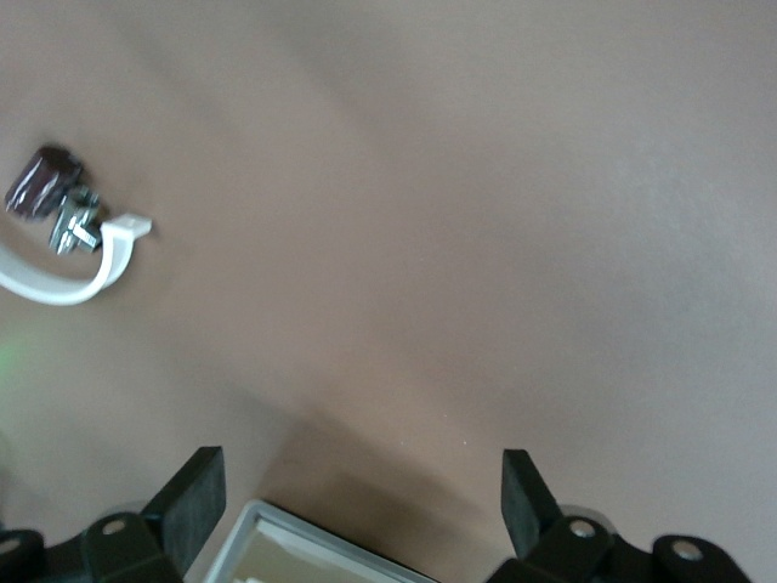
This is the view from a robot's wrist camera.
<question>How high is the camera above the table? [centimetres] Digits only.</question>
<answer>30.5</answer>
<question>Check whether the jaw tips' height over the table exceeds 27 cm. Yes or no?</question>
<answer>no</answer>
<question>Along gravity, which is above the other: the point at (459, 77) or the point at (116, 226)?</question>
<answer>point at (116, 226)</answer>
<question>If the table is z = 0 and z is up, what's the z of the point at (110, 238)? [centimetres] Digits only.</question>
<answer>2.5</answer>
